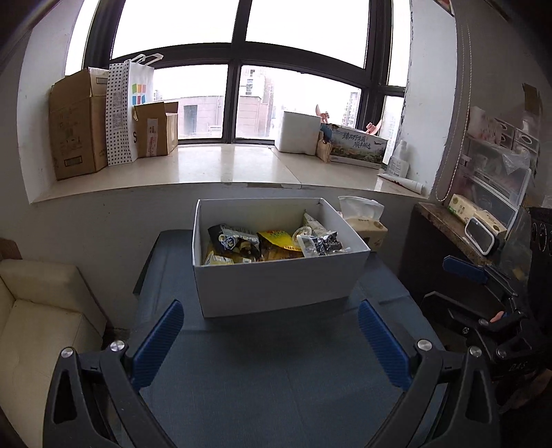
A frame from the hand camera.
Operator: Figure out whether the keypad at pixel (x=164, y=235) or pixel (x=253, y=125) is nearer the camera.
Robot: I can't see the keypad here.
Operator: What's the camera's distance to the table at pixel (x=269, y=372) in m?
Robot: 0.266 meters.
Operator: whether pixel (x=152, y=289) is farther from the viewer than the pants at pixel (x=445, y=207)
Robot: I don't see any pants in this image.
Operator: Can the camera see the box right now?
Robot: Yes.
